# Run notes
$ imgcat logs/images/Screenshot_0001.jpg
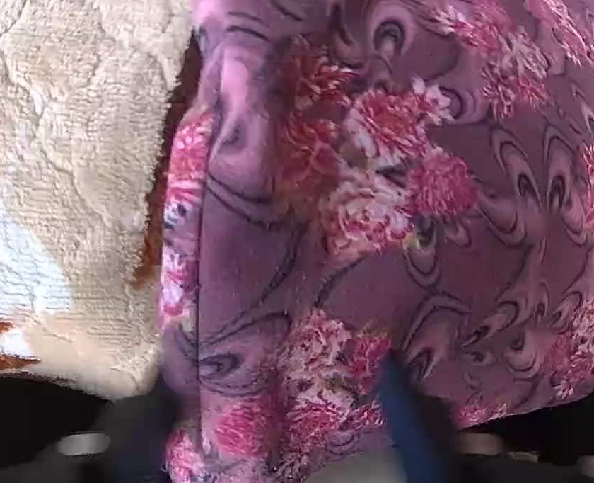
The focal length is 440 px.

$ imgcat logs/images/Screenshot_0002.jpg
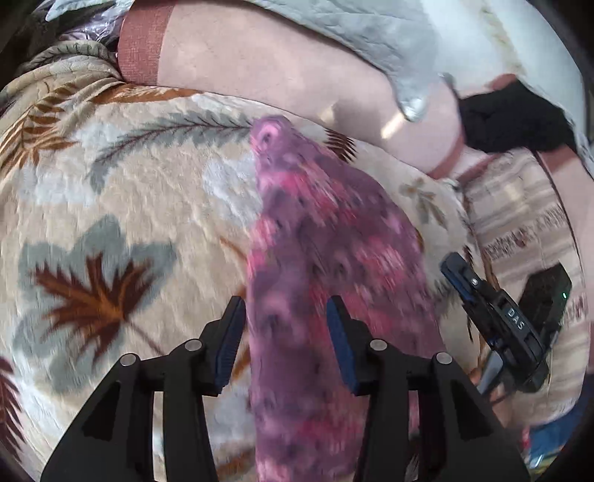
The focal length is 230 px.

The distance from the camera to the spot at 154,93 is 0.211 metres.
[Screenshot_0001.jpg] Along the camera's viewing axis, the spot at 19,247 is 0.096 metres out.
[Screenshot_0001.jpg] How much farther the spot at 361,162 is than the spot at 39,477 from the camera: 0.054 metres.
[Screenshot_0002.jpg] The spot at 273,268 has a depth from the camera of 0.134 metres.
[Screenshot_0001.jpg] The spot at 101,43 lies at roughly 0.100 metres from the camera.
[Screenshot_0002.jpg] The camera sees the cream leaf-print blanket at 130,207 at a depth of 0.146 metres.
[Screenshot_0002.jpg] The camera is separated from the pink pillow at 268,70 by 0.254 metres.
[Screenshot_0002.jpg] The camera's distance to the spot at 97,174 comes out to 0.139 metres.
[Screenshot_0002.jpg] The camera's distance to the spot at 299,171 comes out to 0.160 metres.
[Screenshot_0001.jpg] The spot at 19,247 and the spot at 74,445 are 0.056 metres apart.
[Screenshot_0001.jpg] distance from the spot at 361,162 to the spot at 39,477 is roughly 0.100 metres
